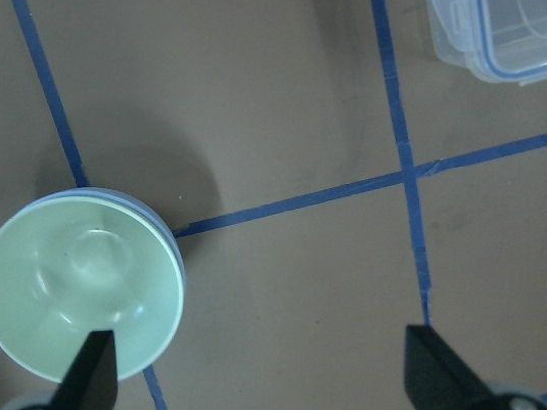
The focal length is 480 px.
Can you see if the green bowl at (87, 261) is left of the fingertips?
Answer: Yes
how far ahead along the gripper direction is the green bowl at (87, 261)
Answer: 210 millimeters along the approach axis.
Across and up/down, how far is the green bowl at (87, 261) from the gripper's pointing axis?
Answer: You'd move 120 millimeters left and 38 millimeters down.
